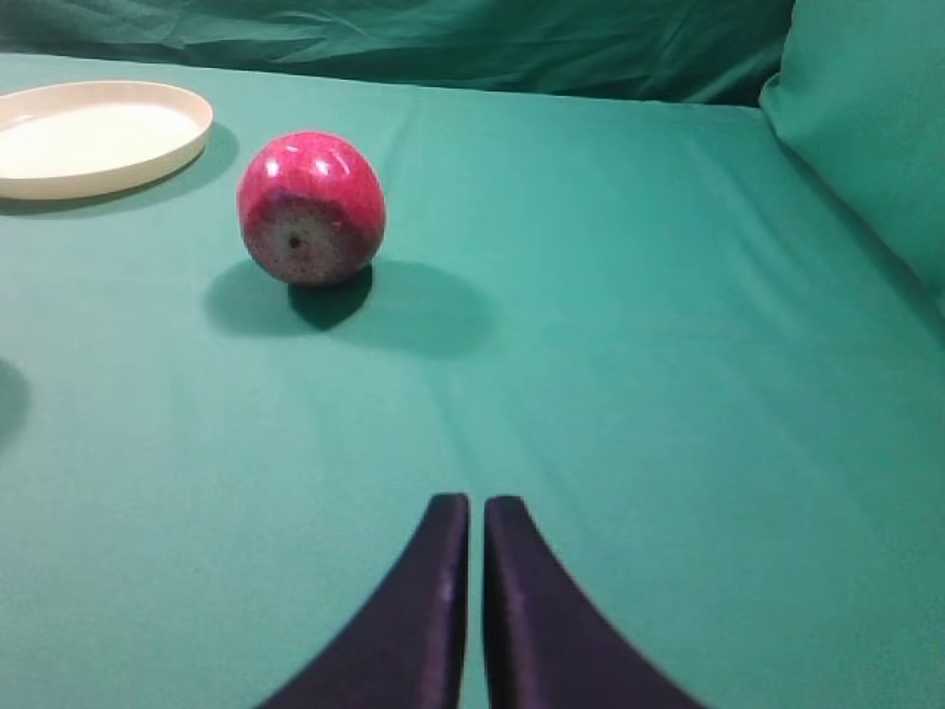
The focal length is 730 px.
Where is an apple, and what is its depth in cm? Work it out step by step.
Location: (310, 198)
Edge pixels: (311, 132), (311, 284)
Size in pixels = 284 − 132 = 152 px
Physical size ≈ 7.9 cm
Depth = focal length × physical size / size in pixels = 730 × 7.9 / 152 = 37.9 cm
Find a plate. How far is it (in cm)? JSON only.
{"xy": [86, 139], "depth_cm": 55.2}
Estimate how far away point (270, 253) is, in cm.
37.6
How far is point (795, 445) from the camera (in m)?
0.32
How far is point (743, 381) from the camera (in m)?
0.36
